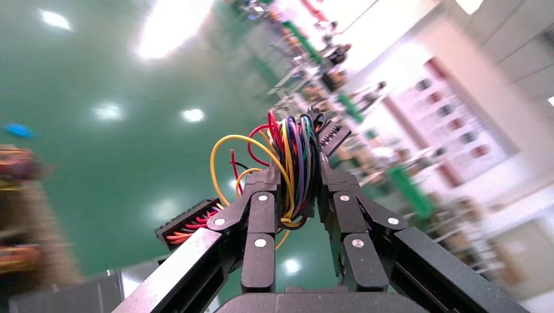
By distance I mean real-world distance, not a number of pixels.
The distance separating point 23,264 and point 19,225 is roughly 5.4cm.
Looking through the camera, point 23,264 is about 30.0cm away.
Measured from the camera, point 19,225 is 32.8cm away.
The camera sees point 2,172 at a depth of 30.6cm.
